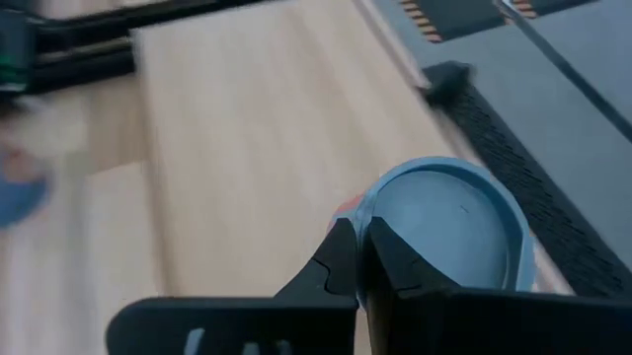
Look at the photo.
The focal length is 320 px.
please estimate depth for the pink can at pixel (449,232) Approximately 11.9 cm
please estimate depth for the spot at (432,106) Approximately 24.1 cm
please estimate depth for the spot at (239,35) Approximately 25.3 cm
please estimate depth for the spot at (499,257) Approximately 11.9 cm
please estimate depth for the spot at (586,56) Approximately 147.5 cm
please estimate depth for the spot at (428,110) Approximately 22.6 cm
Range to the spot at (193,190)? Approximately 19.3 cm
